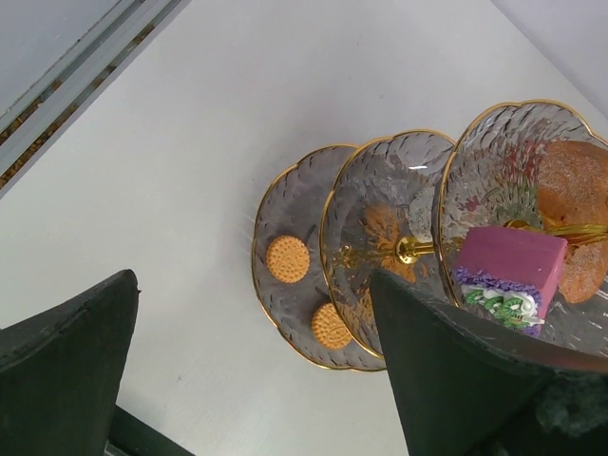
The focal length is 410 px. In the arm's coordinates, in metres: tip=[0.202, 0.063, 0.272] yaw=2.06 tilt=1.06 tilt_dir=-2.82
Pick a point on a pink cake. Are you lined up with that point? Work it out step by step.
Pink cake: at (509, 263)
Going straight down, the gripper lands at: (180, 287)
Error right in the image ≈ 0.141 m
Error up in the image ≈ 0.008 m
Image right, in the arm's axes = (cos(yaw), sin(yaw)) = (cos(2.06), sin(2.06)) = (-0.470, 0.883)
Image up, in the arm's axes = (-sin(yaw), cos(yaw)) = (-0.883, -0.470)
Move = error right × image right + error up × image up = 0.141 × (-0.470, 0.883) + 0.008 × (-0.883, -0.470) = (-0.073, 0.121) m
Target = tip + move = (0.202, 0.063) + (-0.073, 0.121) = (0.129, 0.184) m
Distance to move = √((-0.073)² + 0.121²) = 0.141 m
Lined up (within 0.02 m)? 0.141 ≥ 0.02, so no
